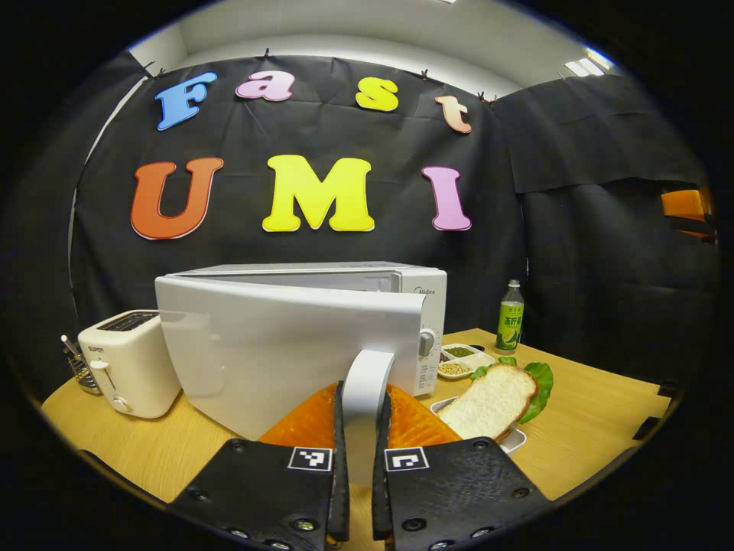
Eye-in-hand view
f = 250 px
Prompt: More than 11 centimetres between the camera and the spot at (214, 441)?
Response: yes

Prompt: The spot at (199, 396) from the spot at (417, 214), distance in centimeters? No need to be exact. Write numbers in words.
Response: eighty-two centimetres

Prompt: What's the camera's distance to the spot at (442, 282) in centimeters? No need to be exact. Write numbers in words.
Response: thirty-five centimetres

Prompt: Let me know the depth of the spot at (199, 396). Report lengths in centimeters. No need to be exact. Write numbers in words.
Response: twenty-two centimetres

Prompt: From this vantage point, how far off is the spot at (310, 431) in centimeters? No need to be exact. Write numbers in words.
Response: eight centimetres

